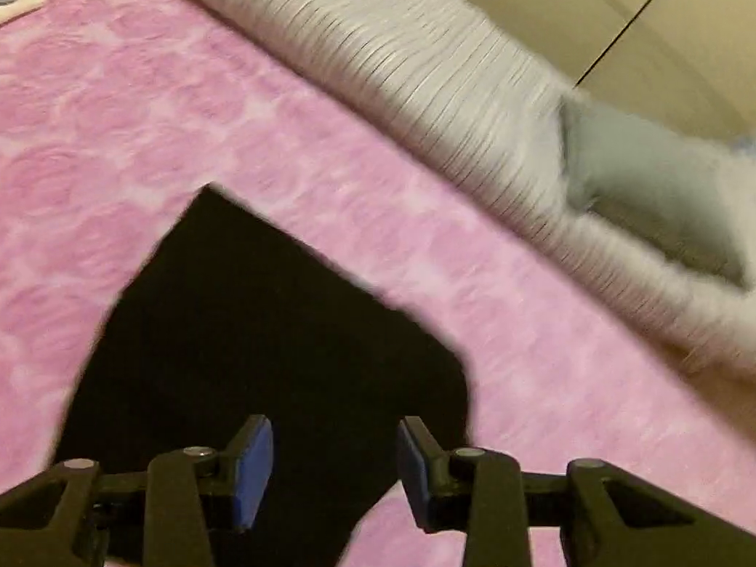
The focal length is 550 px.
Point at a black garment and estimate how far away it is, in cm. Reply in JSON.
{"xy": [234, 323], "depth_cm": 53.3}
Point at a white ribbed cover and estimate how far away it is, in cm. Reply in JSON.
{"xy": [351, 15], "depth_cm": 81.1}
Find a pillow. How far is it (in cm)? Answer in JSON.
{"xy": [650, 179], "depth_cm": 80.4}
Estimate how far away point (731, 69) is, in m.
1.450
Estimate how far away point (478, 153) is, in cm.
79.1
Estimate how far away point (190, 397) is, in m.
0.473
